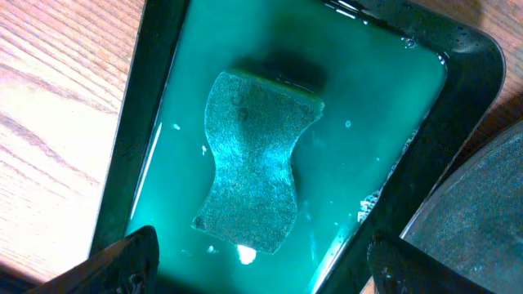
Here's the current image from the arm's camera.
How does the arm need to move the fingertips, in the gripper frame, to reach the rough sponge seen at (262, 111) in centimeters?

0.0 centimetres to the right, 2.2 centimetres up and 8.1 centimetres forward

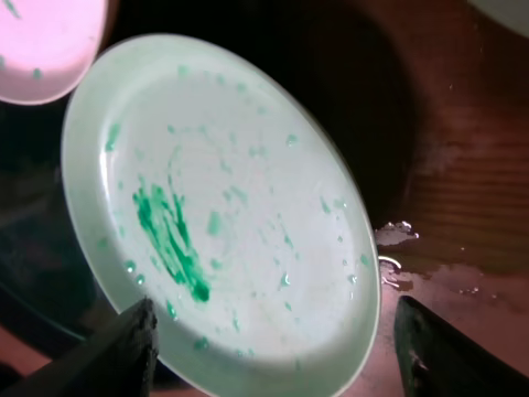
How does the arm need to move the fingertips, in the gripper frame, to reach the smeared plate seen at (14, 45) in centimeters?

14.7 centimetres to the left, 6.6 centimetres up and 14.7 centimetres forward

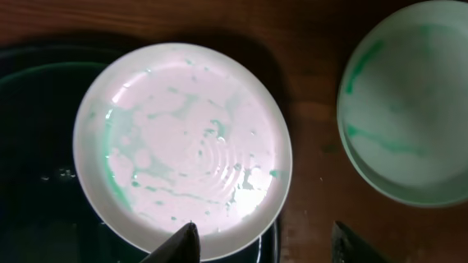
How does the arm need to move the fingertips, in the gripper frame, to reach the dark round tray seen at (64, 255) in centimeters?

18.8 centimetres to the left, 12.8 centimetres down and 11.3 centimetres forward

